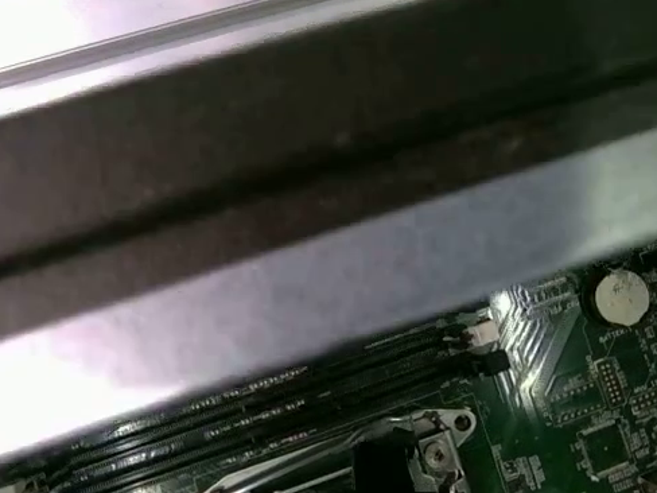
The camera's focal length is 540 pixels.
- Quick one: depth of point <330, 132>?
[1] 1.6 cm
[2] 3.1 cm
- [2] 3.1 cm
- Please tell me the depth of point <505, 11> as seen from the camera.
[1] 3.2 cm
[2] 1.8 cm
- [1] 3.2 cm
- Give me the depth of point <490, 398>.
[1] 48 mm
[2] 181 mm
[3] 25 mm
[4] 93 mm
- [2] 181 mm
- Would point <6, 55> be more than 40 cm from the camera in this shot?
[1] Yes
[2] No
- [2] No
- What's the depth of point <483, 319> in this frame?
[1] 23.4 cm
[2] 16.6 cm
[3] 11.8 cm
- [2] 16.6 cm
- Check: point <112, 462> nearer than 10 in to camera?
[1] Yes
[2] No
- [1] Yes
